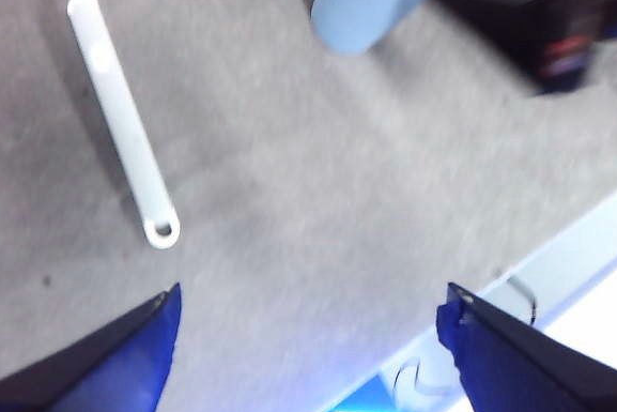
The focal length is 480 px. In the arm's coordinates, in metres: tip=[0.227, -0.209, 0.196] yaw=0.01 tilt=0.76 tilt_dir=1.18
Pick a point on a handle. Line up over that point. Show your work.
Handle: at (158, 213)
Going straight down, the gripper lands at: (211, 339)
Error right in the picture ~ -0.038 m
Error up in the picture ~ 0.074 m
Picture right, in the arm's axes = (cos(yaw), sin(yaw)) = (cos(0.01), sin(0.01)) = (1.000, 0.010)
Picture up, in the arm's axes = (-sin(yaw), cos(yaw)) = (-0.010, 1.000)
Move = error right * picture right + error up * picture up = -0.038 * (1.000, 0.010) + 0.074 * (-0.010, 1.000) = (-0.039, 0.074) m
New position = tip + move = (0.227, -0.209) + (-0.039, 0.074) = (0.188, -0.135) m
Length of the move = sqrt((-0.039)**2 + 0.074**2) = 0.084 m
Already lined up (within 0.02 m)? 0.084 >= 0.02, so no
